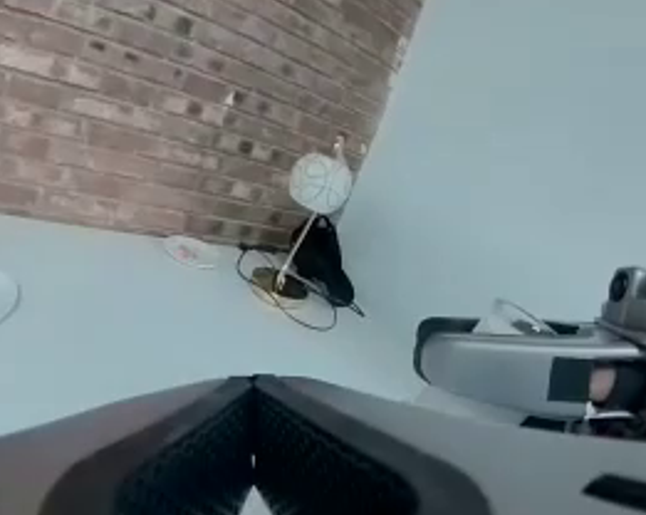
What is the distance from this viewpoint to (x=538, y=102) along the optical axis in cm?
86.8

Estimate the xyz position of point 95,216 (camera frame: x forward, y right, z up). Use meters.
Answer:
(0.774, -0.534, 0.086)

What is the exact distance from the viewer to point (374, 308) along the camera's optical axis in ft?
3.64

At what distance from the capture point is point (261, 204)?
1.06 meters

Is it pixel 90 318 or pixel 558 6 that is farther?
pixel 558 6

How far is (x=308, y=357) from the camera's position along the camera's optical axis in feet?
2.41

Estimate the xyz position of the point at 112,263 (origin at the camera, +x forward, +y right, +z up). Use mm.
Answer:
(700, -432, -23)

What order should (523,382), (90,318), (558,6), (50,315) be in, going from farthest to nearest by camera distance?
(558,6) → (90,318) → (50,315) → (523,382)

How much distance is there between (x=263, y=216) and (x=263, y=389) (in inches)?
39.74

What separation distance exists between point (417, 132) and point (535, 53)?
0.40 m

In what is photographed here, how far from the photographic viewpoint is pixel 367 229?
1220 mm

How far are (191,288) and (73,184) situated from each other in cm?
36.3

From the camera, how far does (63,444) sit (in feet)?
0.21

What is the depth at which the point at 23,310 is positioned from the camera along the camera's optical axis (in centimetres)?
45.9

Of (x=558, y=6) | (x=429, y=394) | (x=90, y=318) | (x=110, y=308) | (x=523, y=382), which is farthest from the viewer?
(x=558, y=6)

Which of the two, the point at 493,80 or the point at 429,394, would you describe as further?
the point at 493,80

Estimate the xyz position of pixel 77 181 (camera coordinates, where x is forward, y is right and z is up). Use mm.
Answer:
(710, -545, 159)

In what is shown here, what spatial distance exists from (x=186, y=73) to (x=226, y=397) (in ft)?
2.75

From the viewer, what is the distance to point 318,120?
1036 mm

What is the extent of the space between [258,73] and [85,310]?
682 millimetres

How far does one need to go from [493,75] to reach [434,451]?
1112 mm

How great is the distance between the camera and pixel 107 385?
17.47 inches

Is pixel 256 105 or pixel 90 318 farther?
pixel 256 105
